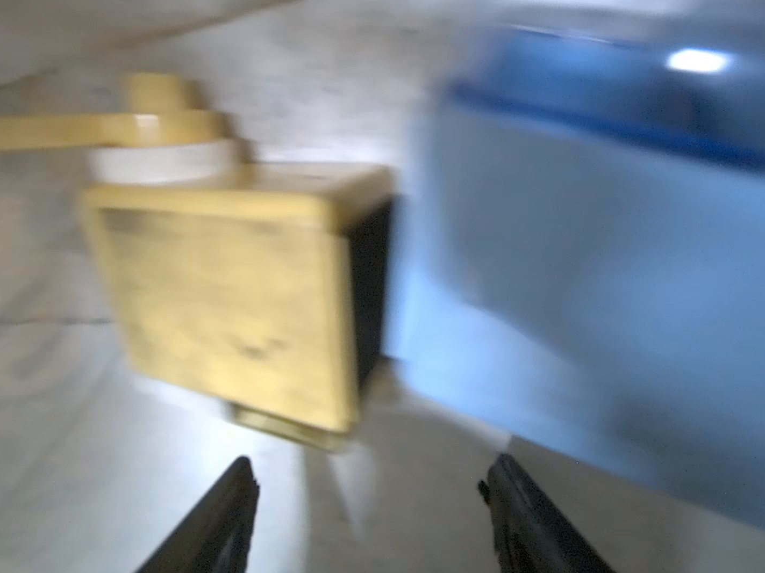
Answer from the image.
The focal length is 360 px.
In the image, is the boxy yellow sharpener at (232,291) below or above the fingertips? In the image, the boxy yellow sharpener at (232,291) is above the fingertips.
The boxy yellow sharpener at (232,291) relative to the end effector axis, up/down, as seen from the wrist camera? Should be 0.047 meters up.
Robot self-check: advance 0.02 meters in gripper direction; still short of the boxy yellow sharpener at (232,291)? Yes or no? no
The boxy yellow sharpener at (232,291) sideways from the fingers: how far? Roughly 0.034 meters left.
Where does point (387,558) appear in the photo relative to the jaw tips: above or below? Point (387,558) appears below the jaw tips in the photo.
